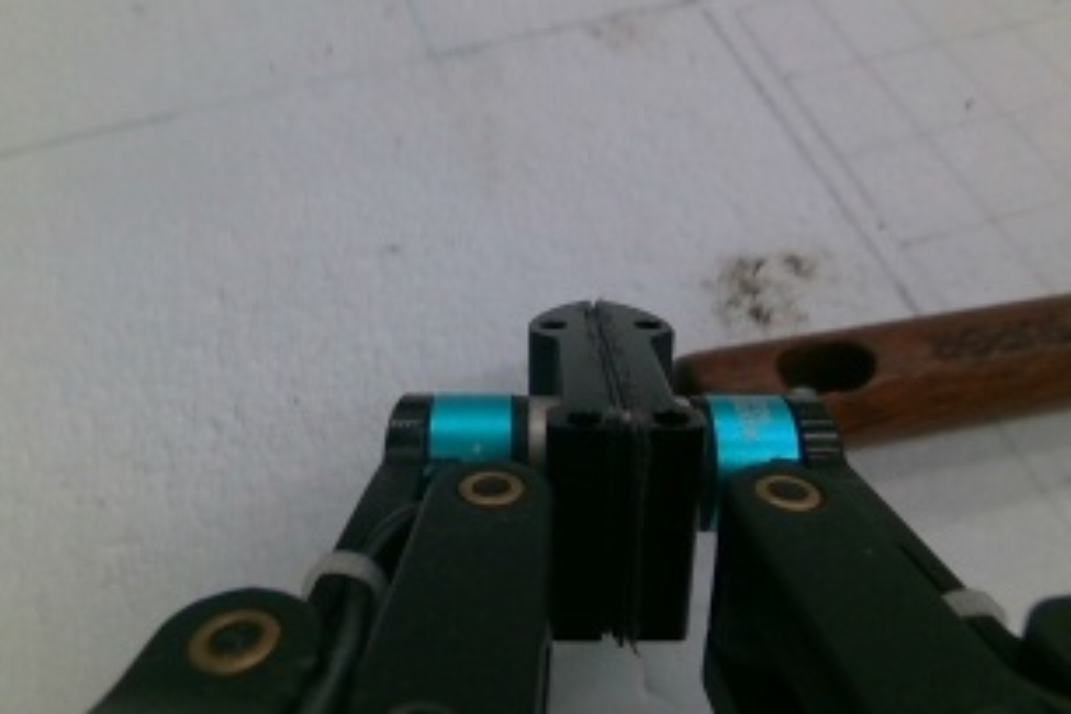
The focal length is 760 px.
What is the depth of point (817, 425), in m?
0.08
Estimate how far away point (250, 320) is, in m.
0.13
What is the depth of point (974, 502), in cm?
11.7
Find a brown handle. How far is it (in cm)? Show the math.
Position in the image: (957, 369)
Endpoints: (967, 314), (983, 417)
Apparent span = sqrt((983 - 967)^2 + (417 - 314)^2) = 104 px
Real span ≈ 1.7 cm
Depth = focal length * real span / apparent span = 760 * 1.7 / 104 = 12.4 cm
